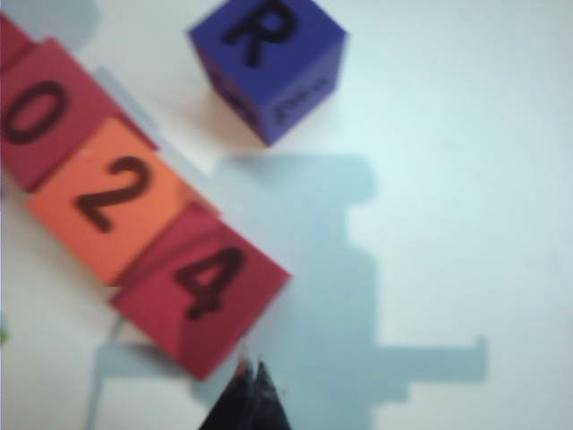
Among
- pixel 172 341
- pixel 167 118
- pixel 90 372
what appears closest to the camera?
pixel 172 341

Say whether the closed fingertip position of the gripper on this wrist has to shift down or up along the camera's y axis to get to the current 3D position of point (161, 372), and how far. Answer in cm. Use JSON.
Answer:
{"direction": "down", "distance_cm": 4.1}

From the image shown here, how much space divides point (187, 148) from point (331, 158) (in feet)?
0.26

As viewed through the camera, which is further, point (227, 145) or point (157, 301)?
point (227, 145)

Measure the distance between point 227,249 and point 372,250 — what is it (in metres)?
0.08

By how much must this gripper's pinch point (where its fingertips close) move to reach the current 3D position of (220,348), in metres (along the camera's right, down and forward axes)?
(-0.018, 0.014, 0.059)

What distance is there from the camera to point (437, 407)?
0.639 ft

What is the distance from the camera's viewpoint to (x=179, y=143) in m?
0.22

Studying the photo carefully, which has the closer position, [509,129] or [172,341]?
[172,341]

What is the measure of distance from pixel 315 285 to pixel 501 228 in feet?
0.33

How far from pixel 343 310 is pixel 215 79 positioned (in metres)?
0.13

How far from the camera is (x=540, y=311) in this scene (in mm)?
201

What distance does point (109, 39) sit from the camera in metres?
0.23

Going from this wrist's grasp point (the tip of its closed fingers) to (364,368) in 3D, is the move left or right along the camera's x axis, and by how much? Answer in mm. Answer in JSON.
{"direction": "right", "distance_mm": 45}

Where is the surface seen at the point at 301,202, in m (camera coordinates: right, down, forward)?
(0.005, -0.006, 0.214)

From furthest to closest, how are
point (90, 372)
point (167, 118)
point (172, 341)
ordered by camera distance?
point (167, 118)
point (90, 372)
point (172, 341)

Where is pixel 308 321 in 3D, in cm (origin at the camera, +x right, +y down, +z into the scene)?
(0.8, 5.4, 20.3)

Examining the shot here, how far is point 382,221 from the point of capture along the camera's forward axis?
211 mm

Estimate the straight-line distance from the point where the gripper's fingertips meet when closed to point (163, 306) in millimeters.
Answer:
74

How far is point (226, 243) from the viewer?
162mm

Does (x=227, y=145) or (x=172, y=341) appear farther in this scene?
(x=227, y=145)

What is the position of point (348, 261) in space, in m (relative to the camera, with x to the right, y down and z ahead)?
(0.029, 0.024, 0.208)

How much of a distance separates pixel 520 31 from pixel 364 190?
0.416 ft

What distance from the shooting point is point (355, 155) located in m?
0.22

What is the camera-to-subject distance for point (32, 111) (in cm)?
17.3

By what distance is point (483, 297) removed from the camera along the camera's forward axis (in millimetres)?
203
